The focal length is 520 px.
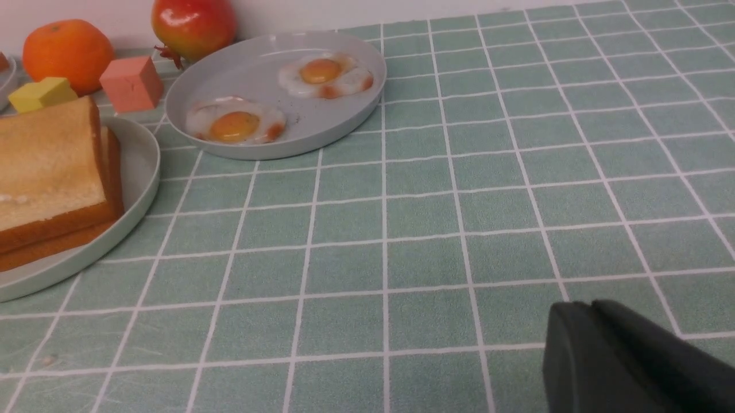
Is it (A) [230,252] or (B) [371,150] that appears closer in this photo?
(A) [230,252]

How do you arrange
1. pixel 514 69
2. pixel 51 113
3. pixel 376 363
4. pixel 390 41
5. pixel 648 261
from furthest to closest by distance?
pixel 390 41
pixel 514 69
pixel 51 113
pixel 648 261
pixel 376 363

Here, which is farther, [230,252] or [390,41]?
[390,41]

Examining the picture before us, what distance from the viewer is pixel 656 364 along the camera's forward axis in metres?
0.088

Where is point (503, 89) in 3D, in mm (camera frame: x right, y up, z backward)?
(102, 104, -429)

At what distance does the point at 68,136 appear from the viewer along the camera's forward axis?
361 mm

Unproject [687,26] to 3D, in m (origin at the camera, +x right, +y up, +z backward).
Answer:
(0.275, 0.169, -0.466)

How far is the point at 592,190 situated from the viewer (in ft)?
1.090

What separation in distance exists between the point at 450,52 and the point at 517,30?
0.072m

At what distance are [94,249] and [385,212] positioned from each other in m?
0.182

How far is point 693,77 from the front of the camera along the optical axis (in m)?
0.408

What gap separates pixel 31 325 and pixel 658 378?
0.331 metres

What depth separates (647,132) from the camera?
0.366 m

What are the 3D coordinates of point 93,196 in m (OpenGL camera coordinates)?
(-0.177, 0.012, -0.326)

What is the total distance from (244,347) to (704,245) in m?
0.258

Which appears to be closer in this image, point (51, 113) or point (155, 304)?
point (155, 304)

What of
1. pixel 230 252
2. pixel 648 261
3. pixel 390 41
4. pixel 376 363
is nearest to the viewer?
pixel 376 363

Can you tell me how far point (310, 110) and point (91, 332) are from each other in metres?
0.231

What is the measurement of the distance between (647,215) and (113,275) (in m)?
0.327

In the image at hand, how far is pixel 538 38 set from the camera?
48.3 cm

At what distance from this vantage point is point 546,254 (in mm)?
299

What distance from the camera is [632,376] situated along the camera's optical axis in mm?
87

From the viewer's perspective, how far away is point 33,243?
1.076 ft
